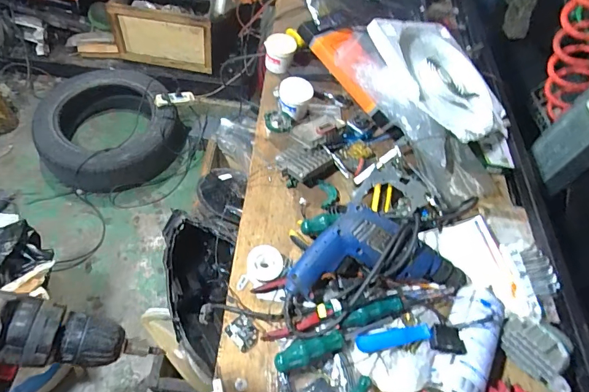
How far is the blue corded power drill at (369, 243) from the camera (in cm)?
59.7
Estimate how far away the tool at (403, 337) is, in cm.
54.4
